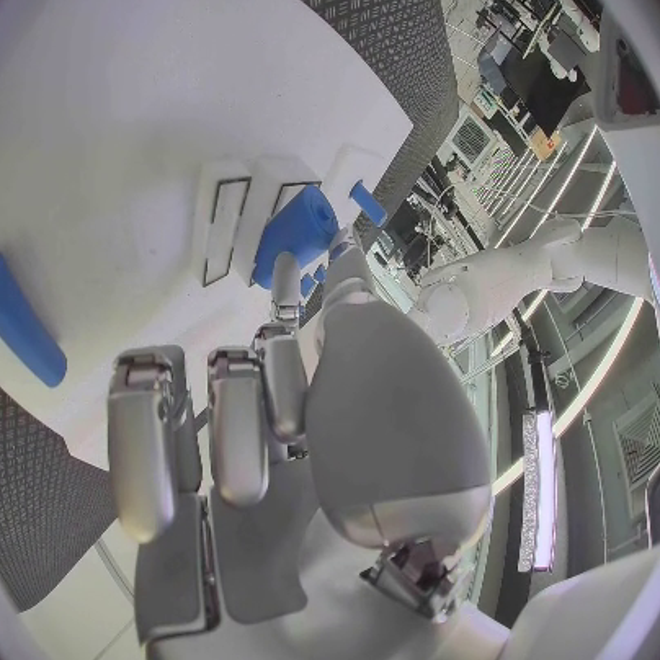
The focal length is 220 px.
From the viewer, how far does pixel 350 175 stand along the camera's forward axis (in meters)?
0.195

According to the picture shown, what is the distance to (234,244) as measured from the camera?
0.360 feet

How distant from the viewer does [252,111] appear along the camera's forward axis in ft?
0.241

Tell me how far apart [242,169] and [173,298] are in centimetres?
7.3

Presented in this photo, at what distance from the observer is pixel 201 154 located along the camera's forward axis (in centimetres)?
6.9

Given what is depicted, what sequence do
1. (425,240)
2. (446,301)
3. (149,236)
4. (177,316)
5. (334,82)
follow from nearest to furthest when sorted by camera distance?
(149,236)
(334,82)
(177,316)
(446,301)
(425,240)

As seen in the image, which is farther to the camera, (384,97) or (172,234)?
(384,97)

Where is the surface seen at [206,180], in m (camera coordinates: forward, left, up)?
(0.074, 0.051, 0.050)

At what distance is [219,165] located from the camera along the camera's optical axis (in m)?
0.077

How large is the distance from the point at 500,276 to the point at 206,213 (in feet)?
1.378

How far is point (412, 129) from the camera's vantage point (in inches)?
9.74

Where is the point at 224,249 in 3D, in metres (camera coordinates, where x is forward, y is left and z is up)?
(0.106, 0.056, 0.035)

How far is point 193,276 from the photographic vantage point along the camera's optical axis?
0.374ft

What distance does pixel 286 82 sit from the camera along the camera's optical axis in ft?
0.244

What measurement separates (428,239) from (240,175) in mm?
1867

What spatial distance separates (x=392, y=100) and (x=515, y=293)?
33.8 cm

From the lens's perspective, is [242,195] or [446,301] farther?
[446,301]

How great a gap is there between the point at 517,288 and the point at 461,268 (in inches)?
4.64

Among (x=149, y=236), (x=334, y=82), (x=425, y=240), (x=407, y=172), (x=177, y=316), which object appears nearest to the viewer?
(x=149, y=236)

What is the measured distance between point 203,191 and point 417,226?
1.867 m

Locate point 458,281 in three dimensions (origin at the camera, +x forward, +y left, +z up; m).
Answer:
(0.324, -0.212, 0.063)

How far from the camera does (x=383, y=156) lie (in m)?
0.225
